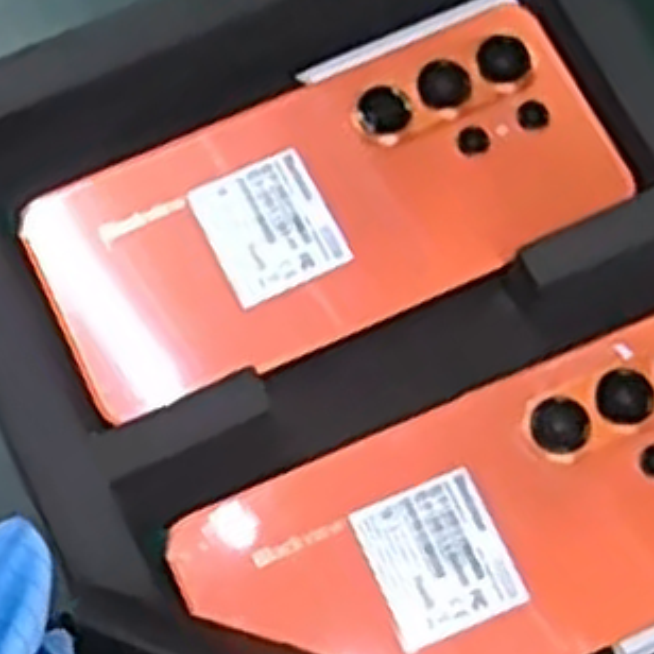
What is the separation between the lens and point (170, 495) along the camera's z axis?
0.388 meters

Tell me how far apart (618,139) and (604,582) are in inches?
5.26

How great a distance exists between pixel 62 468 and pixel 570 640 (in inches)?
5.68

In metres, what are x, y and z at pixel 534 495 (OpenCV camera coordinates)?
(0.057, 0.047, 0.395)

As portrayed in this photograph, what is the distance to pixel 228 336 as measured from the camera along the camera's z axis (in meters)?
0.408

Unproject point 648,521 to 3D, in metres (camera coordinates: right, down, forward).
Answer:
(0.088, 0.054, 0.395)

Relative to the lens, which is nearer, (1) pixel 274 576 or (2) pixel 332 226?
(1) pixel 274 576

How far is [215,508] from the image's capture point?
38.8cm

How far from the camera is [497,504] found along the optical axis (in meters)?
0.393

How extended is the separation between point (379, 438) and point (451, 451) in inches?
0.80

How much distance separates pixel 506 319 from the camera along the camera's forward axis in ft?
1.353

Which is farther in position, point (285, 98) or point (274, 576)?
point (285, 98)

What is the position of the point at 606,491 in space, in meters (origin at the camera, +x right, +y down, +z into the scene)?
(0.077, 0.046, 0.397)

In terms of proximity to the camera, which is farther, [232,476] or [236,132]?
[236,132]

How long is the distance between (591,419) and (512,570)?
49mm

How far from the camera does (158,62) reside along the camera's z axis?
428mm

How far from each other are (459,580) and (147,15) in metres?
0.191

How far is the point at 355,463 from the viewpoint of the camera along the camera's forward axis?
0.396m

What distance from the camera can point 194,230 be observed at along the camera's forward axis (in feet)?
1.371

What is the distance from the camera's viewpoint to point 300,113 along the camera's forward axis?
43.4 cm

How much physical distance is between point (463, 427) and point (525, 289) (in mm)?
45
